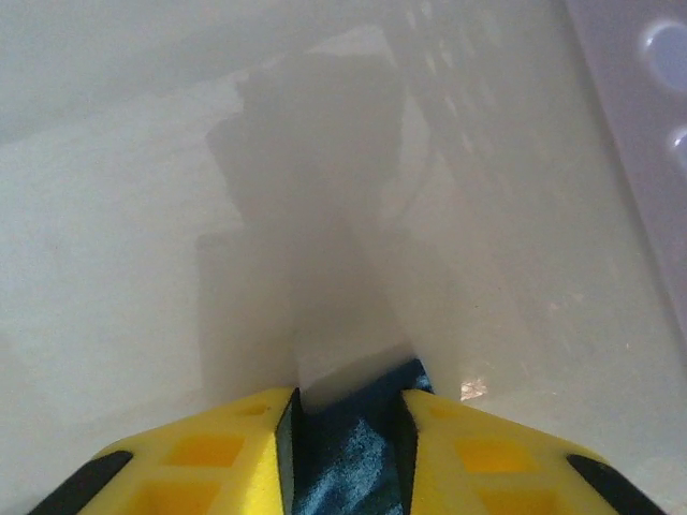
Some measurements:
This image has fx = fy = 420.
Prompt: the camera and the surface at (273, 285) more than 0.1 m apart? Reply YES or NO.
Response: NO

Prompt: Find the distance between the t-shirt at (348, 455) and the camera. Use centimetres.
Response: Depth: 9.2 cm.

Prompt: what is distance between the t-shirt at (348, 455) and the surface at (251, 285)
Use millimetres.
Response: 44 mm

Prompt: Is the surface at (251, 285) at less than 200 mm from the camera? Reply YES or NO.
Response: YES

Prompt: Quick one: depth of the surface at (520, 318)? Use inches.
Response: 3.5 in or so.

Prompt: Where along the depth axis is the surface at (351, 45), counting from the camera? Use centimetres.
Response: About 7.1 cm.

